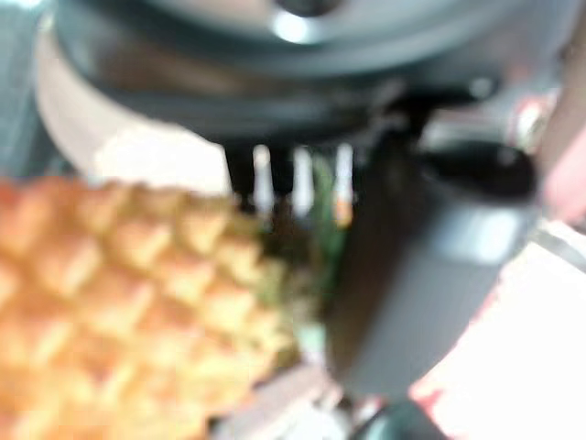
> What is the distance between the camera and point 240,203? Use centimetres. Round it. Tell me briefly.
The z-distance from the camera to point 240,203 is 13 centimetres.
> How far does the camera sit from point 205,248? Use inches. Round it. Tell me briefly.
The estimated depth of point 205,248 from the camera is 4 inches.
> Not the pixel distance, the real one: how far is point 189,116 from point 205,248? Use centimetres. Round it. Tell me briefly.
From point 189,116 to point 205,248 it is 4 centimetres.
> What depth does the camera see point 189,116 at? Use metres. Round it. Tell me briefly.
Looking through the camera, point 189,116 is about 0.07 metres away.
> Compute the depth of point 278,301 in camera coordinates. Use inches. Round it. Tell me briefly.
From the lens, point 278,301 is about 4 inches away.
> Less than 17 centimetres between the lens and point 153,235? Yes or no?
Yes
